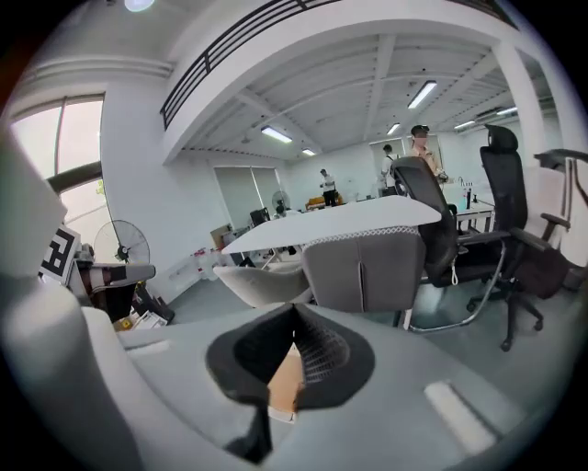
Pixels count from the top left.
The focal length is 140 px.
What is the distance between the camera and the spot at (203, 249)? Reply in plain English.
In camera coordinates, the spot at (203, 249) has a depth of 2222mm.

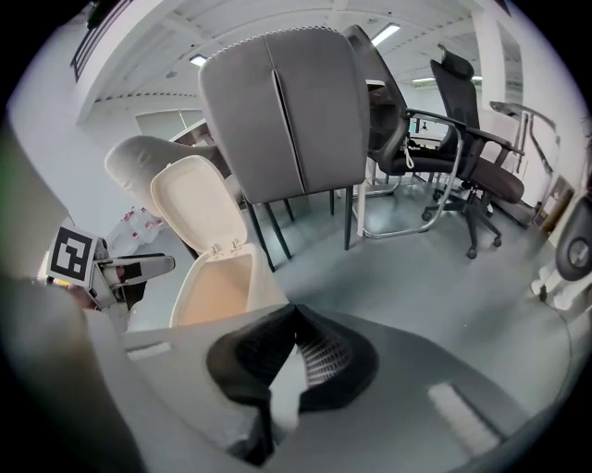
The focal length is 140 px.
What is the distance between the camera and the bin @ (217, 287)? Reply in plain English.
In camera coordinates, the bin @ (217, 287) has a depth of 376mm.

